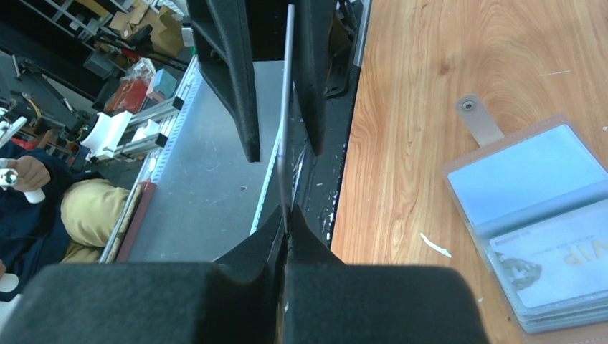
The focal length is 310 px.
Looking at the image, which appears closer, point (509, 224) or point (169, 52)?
point (509, 224)

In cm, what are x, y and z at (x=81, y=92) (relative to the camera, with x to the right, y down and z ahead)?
(-264.4, -93.2, 367.4)

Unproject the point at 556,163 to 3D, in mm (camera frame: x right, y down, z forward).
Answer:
(197, -5, 236)

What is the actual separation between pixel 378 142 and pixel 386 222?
0.331 ft

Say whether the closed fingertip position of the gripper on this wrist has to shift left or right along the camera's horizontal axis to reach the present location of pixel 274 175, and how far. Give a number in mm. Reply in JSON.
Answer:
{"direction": "left", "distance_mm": 32}

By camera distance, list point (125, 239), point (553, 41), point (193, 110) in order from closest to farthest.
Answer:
1. point (553, 41)
2. point (125, 239)
3. point (193, 110)

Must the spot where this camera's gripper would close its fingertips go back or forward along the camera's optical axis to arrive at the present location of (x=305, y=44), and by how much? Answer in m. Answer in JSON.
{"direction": "back", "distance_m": 0.032}

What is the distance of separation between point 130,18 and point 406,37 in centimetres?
409.7

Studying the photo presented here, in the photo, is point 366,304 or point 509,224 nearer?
point 366,304

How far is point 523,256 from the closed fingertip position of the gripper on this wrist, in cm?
18.9

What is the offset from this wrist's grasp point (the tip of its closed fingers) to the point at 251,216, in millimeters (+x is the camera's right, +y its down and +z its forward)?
(-65, 46, 290)

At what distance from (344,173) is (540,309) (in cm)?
22.3

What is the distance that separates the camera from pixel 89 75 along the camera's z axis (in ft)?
12.564

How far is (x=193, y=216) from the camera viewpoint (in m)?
0.525

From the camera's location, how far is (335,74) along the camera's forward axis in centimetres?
46.2

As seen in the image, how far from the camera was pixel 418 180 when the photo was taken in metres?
0.317

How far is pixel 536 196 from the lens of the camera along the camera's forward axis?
23.6 cm

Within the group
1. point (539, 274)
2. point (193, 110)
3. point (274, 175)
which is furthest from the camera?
point (193, 110)

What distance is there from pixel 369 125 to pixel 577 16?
0.730ft

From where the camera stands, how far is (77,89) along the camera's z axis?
3654mm

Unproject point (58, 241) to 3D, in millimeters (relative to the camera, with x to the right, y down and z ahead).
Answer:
(-774, 228, 973)

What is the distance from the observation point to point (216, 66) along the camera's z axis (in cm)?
15.9

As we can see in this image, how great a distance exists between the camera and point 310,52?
0.115 m

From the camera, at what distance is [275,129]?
1.638 feet

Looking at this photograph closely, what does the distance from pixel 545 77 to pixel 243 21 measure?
308 millimetres

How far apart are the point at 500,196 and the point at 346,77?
0.876 ft
